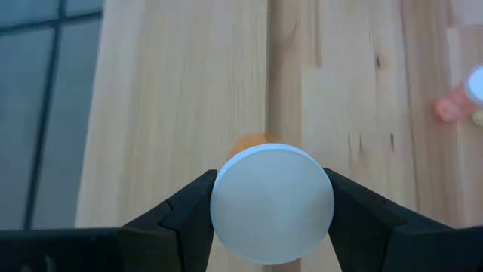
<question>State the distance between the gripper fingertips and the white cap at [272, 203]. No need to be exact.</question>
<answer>1 inch</answer>
